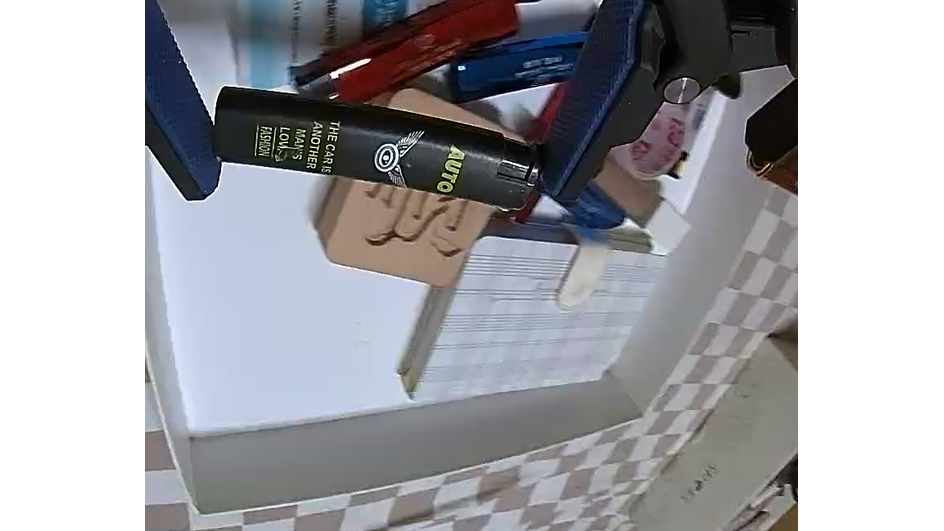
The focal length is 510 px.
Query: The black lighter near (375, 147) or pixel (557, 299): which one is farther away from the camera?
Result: pixel (557, 299)
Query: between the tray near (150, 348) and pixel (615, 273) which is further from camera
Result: pixel (615, 273)
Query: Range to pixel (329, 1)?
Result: 0.137 m
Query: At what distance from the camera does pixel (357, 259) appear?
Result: 0.195 m
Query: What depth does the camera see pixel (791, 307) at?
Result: 0.473 m
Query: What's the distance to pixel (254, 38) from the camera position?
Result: 0.137 m
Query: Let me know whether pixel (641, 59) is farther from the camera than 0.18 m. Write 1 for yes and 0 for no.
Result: 0
